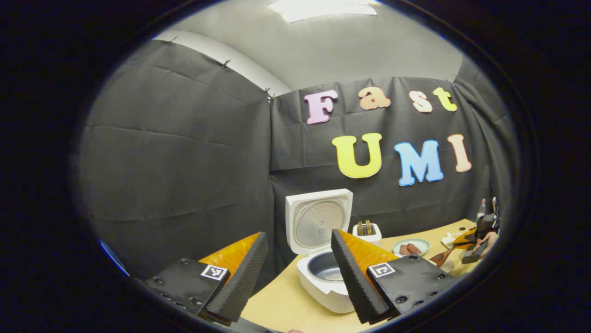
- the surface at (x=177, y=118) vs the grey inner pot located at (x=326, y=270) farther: The surface at (x=177, y=118)
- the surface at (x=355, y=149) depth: 0.950 m
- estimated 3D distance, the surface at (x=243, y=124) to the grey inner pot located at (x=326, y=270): 1.125 m
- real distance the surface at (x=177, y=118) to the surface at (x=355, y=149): 1.095 m
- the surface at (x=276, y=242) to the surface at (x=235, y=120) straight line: 1.148 m
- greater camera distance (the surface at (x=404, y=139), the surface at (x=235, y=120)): The surface at (x=235, y=120)
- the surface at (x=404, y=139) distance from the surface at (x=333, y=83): 0.836 m
